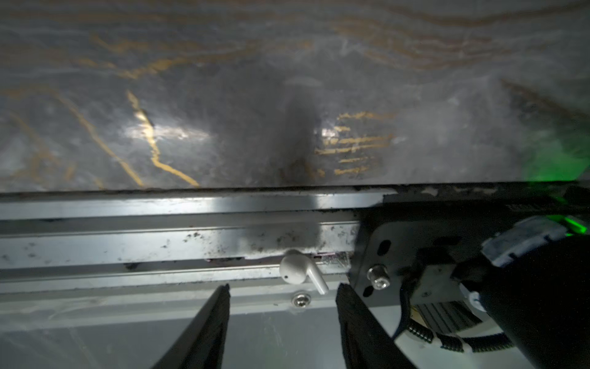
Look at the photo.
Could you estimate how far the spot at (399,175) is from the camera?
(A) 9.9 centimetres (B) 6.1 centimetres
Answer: A
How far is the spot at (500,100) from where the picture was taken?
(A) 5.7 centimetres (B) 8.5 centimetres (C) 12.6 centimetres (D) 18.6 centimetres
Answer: B
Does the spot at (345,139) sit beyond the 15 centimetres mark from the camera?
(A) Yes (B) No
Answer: B
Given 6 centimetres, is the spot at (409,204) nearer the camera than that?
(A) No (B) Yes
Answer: A
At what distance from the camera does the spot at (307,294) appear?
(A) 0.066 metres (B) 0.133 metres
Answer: B
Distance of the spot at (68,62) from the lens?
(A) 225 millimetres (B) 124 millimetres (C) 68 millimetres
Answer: C
